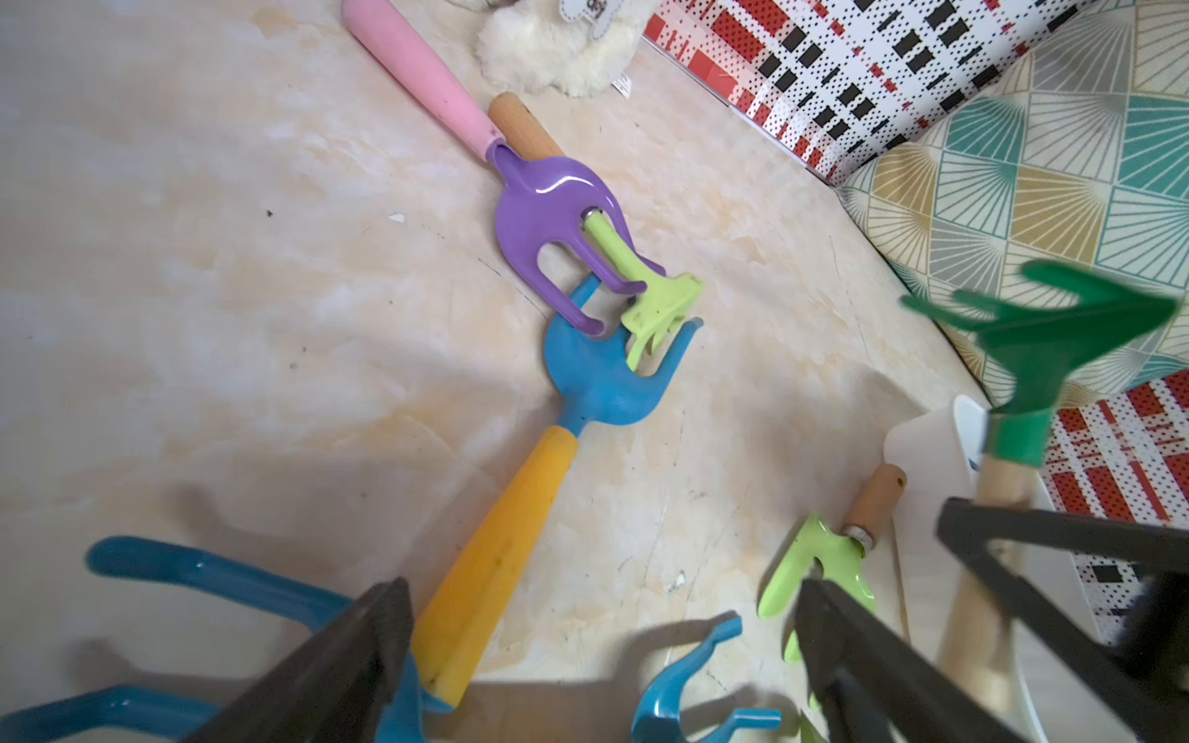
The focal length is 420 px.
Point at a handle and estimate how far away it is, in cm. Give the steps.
Position in the image: (460, 112)
Opposite edges: (406, 89), (439, 57)
Span in pixels = √((439 - 406)² + (89 - 57)²) = 46 px
True span ≈ 2.4 cm
Depth = focal length · true span / span in pixels = 420 · 2.4 / 46 = 21.9 cm
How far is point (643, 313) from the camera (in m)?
0.226
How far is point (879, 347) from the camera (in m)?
0.458
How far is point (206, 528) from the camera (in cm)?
13.1
